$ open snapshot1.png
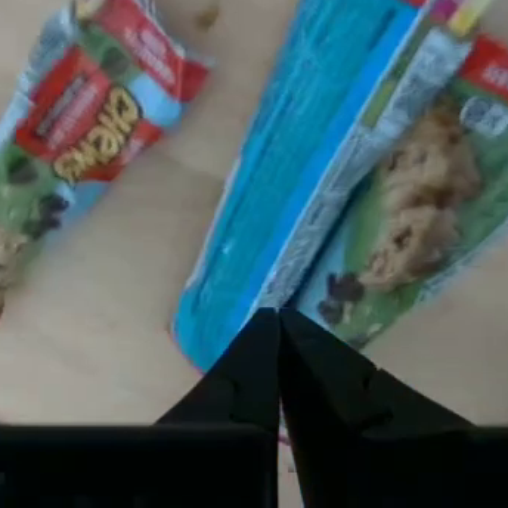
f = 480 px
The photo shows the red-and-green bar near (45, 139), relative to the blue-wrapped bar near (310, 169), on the left.
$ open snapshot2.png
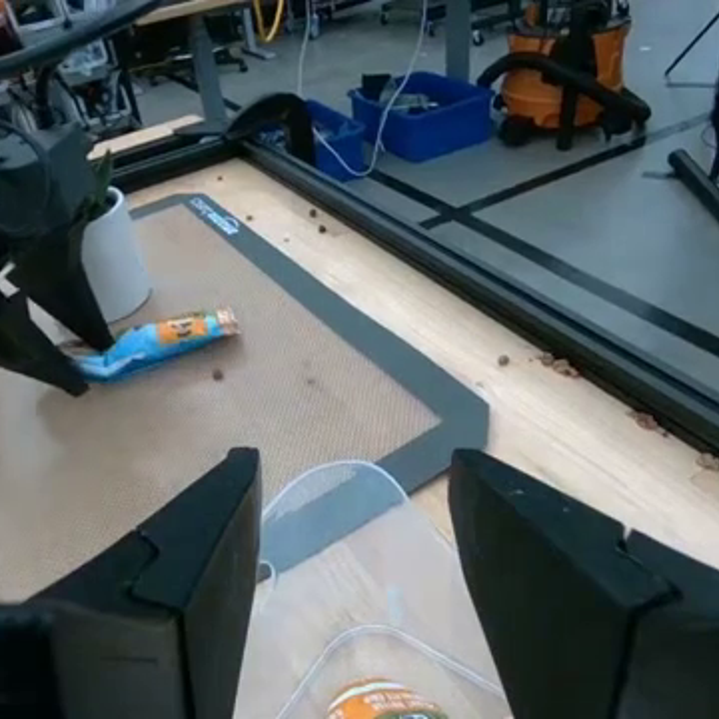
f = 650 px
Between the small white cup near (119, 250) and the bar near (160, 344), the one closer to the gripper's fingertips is the bar.
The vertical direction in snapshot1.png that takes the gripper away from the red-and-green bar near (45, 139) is down.
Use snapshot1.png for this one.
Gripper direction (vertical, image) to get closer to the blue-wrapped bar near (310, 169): up.
